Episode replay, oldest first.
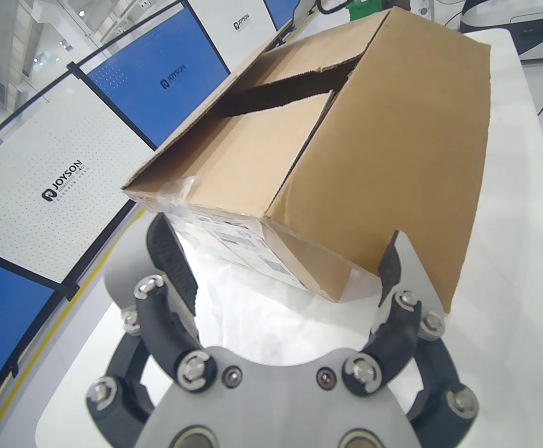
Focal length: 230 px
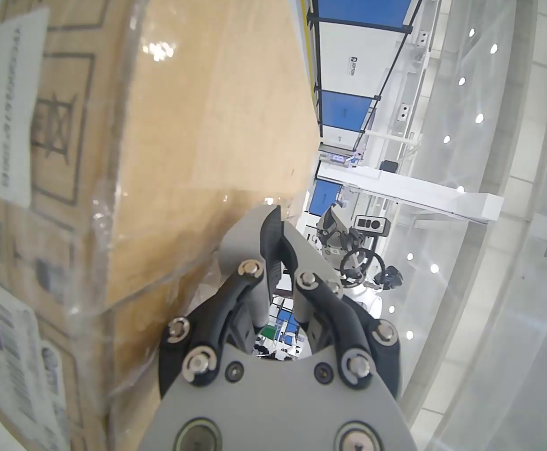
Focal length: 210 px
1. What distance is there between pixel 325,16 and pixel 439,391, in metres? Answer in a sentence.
They're about 5.88 m apart.
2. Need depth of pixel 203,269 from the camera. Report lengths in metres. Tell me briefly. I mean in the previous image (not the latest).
0.36 m or so.
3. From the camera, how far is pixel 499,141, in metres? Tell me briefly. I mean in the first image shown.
Somewhere near 0.25 m.
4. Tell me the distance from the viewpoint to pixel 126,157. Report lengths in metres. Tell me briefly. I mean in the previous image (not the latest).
Depth: 2.14 m.
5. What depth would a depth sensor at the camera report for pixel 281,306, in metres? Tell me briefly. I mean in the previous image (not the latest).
0.26 m.
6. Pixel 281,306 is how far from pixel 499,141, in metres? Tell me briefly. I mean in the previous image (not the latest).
Roughly 0.34 m.
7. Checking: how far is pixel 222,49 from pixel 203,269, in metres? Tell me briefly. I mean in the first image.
3.25 m or so.
